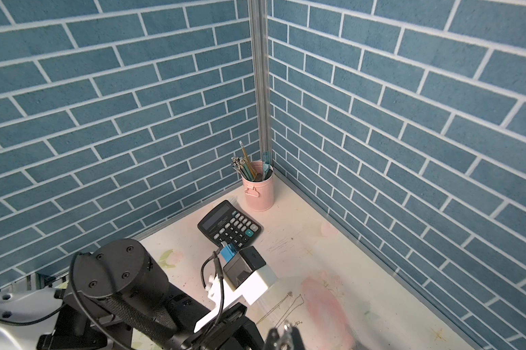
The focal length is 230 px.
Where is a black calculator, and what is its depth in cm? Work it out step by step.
Position in the image: (226, 225)
Edges: (215, 244), (242, 213)
Span in pixels = sqrt((242 - 215)**2 + (244 - 213)**2) = 41 px
True span ~ 11.5 cm
Distance = focal length * true span / span in pixels = 230 * 11.5 / 41 = 64.5 cm
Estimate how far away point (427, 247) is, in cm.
50.0
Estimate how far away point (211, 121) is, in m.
0.665
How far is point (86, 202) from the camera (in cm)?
57.5
